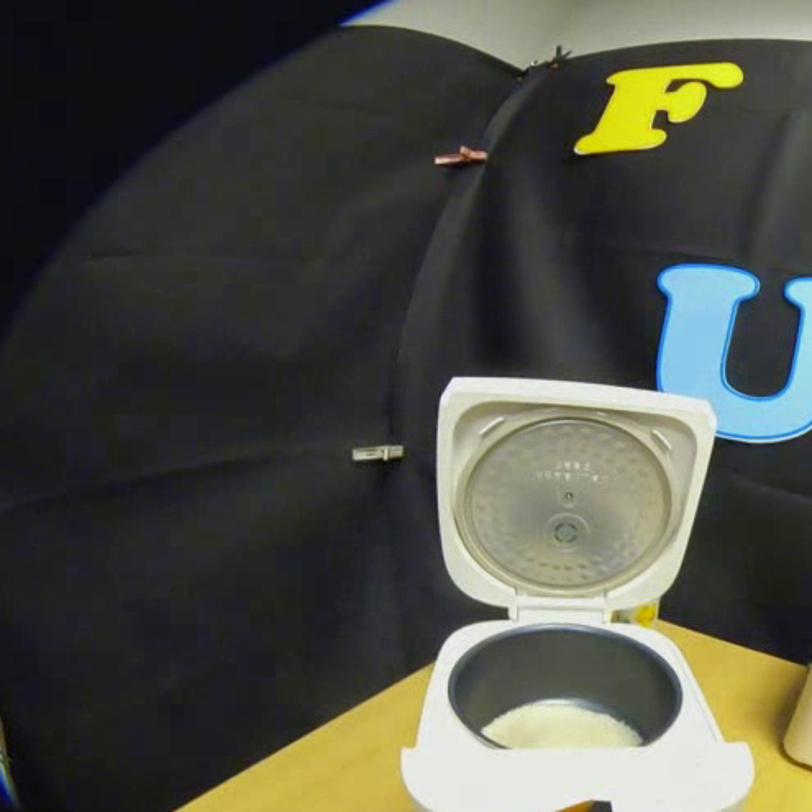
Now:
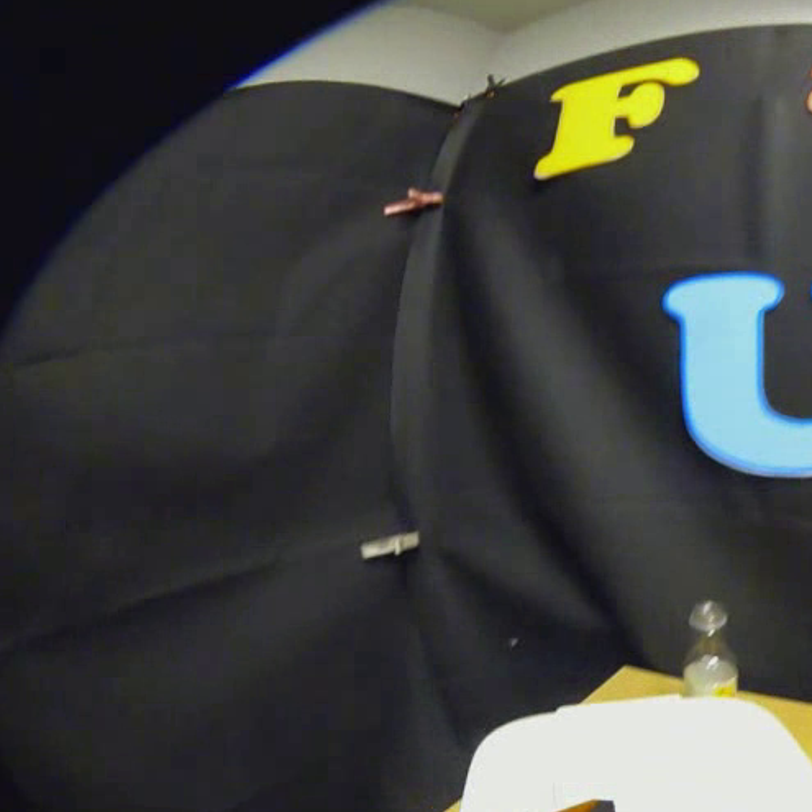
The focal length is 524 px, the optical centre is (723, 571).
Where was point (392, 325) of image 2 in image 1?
[419, 261]
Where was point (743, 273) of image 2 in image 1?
[729, 266]
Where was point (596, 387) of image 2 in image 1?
[585, 343]
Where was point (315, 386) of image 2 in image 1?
[341, 306]
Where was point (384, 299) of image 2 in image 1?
[417, 237]
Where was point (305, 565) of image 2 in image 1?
[302, 461]
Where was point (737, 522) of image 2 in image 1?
hidden
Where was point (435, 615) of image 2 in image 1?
[403, 520]
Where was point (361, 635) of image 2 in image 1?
[334, 533]
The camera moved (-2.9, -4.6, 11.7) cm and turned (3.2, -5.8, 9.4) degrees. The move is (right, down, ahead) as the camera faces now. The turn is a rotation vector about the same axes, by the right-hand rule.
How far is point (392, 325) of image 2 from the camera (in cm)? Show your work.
Match in image 1: (419, 261)
Lens distortion: too large to triangulate
Estimated depth ~ 68.6 cm
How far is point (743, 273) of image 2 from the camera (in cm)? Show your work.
Match in image 1: (729, 266)
Lens distortion: too large to triangulate
Estimated depth ~ 59.4 cm
